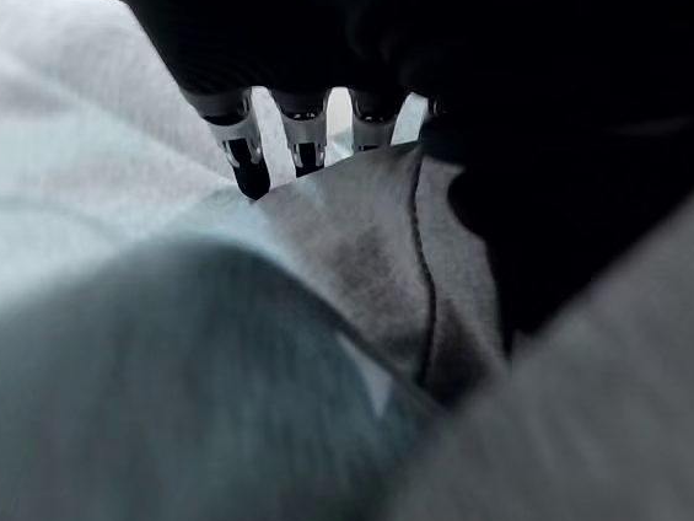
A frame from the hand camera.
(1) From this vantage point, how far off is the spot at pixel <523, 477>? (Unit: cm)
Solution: 8.5 cm
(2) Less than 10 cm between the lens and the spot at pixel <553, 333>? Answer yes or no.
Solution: yes
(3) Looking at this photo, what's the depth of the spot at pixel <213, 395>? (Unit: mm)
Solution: 122 mm
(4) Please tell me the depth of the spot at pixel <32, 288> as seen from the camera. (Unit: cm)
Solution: 17.4 cm
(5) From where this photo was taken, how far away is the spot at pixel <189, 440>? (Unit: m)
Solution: 0.112 m
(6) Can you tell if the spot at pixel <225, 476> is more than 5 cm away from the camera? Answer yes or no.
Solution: yes
